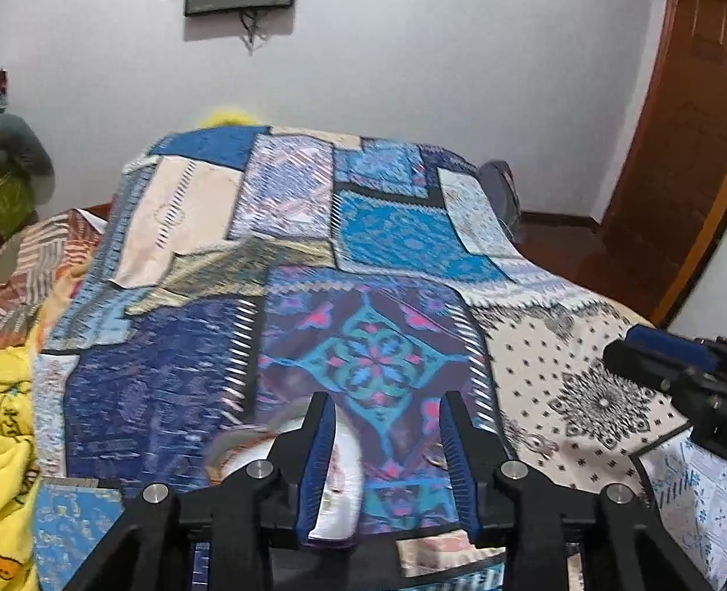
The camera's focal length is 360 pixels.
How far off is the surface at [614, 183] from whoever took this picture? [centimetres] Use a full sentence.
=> The range from the camera to the surface at [614, 183] is 170.1 cm.
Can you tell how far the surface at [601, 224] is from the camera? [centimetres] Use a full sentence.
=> The surface at [601, 224] sits 186.5 cm from the camera.
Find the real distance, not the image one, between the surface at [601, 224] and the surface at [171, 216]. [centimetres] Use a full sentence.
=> From the surface at [601, 224] to the surface at [171, 216] it is 228.5 cm.
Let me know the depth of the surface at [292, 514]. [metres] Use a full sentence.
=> From the lens, the surface at [292, 514] is about 0.066 m away.
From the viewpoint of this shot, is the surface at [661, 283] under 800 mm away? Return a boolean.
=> False
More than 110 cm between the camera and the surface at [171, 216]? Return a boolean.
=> False
